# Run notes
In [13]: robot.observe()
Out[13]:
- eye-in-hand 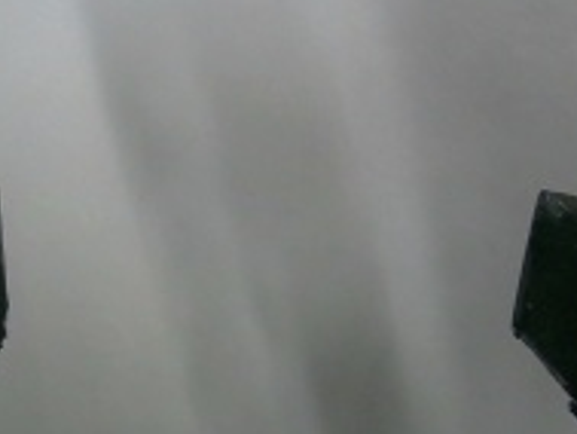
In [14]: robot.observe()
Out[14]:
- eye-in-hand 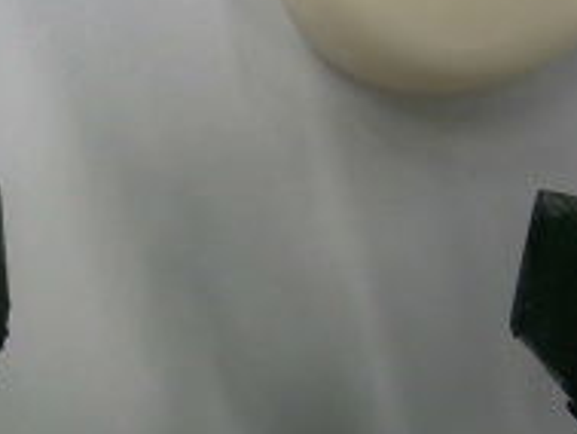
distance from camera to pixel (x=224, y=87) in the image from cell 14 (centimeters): 15
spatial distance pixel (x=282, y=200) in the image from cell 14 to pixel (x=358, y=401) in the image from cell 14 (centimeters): 5
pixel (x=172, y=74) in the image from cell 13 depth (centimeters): 14
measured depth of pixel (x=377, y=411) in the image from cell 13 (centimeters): 17
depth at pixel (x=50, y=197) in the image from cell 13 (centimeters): 15
